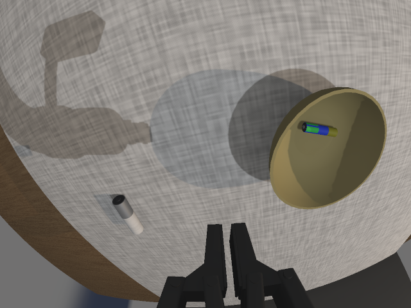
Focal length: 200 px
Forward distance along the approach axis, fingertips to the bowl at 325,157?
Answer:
About 11 cm
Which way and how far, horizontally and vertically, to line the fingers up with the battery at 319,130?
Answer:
Right: 11 cm, then up: 2 cm
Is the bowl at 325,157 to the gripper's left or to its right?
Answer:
Right
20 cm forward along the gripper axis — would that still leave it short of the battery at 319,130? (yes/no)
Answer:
No
